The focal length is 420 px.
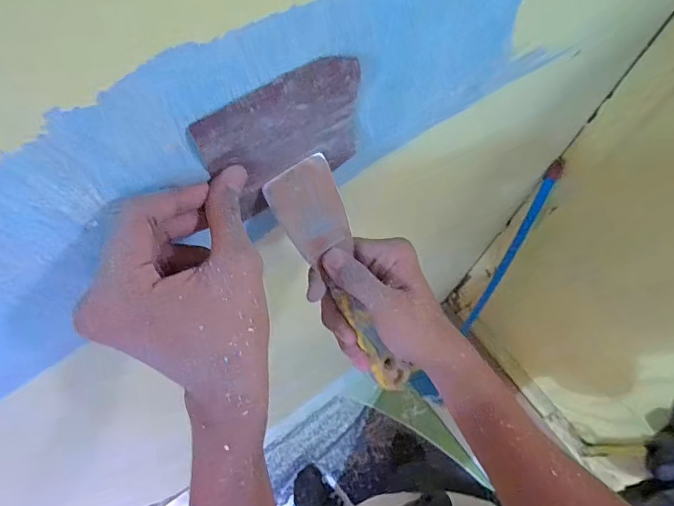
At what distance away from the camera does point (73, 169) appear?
0.175m

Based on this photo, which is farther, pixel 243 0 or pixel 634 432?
pixel 634 432

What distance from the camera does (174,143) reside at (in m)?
0.199

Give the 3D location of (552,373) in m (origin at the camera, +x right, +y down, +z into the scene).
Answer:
(0.652, 0.366, 1.322)

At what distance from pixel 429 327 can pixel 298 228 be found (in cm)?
11.3

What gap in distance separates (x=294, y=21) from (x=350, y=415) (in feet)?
4.655

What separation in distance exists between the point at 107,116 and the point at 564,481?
1.229 ft

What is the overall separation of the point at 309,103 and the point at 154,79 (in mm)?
89

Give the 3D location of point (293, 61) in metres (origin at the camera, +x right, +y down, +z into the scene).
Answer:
(-0.021, -0.093, 0.207)

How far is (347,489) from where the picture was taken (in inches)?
53.98

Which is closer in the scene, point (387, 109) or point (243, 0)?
point (387, 109)

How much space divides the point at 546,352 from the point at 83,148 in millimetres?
1393

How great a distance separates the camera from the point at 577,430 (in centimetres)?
138.1

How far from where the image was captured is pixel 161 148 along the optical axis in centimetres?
19.6

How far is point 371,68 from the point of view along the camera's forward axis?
0.247m

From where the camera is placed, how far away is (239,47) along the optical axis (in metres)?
0.181

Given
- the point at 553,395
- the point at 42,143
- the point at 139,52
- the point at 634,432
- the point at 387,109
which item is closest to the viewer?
the point at 42,143

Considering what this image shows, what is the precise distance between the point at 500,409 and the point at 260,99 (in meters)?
0.272

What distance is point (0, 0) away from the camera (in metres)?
0.494

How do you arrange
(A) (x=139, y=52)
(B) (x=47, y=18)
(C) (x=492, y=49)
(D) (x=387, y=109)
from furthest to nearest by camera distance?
1. (A) (x=139, y=52)
2. (B) (x=47, y=18)
3. (C) (x=492, y=49)
4. (D) (x=387, y=109)

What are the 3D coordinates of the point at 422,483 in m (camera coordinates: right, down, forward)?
(0.270, 0.734, 1.370)

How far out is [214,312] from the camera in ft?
0.672
